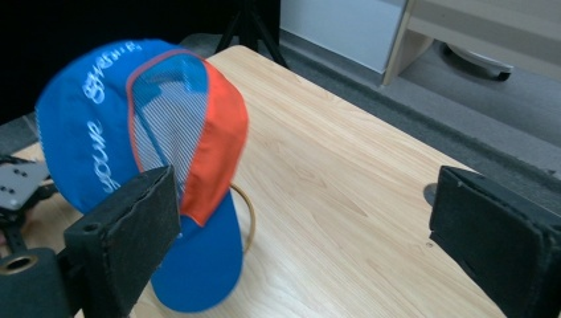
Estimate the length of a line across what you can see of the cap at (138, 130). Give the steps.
True size ≈ 17.7 cm
Edge pixels: (74, 62), (241, 241)
Size in the image = √((241 − 74)² + (241 − 62)²) = 245 px
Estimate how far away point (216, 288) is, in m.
0.245
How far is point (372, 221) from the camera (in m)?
0.396
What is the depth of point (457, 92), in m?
1.549
